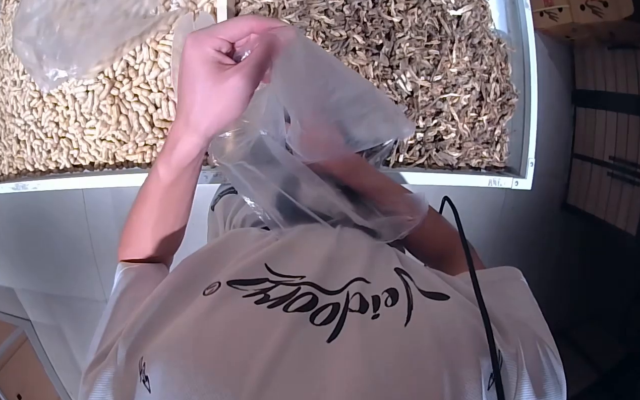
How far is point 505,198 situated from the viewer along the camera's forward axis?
6.563 feet

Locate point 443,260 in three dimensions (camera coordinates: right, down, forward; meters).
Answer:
(0.189, 0.089, 0.436)

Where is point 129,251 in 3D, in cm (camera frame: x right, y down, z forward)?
(-22.6, 6.1, 31.6)

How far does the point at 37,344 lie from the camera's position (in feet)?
5.780

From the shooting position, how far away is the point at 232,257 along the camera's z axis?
1.015ft

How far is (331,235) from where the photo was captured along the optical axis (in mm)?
368

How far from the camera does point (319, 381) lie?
0.174 metres

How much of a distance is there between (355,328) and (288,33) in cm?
22.8

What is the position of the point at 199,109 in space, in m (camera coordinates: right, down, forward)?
(-0.089, -0.069, 0.214)

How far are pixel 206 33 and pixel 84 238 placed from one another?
193.2cm

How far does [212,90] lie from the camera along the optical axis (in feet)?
0.675

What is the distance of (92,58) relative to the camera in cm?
40.7

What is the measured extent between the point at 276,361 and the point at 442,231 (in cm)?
34.9

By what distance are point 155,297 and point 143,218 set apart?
0.090m

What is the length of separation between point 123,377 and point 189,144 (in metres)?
0.198

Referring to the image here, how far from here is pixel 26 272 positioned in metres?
1.523

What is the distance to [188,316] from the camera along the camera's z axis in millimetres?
227
